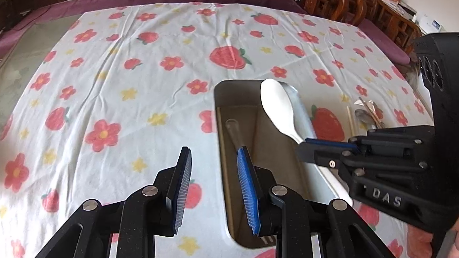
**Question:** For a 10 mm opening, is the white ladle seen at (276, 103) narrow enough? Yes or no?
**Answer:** No

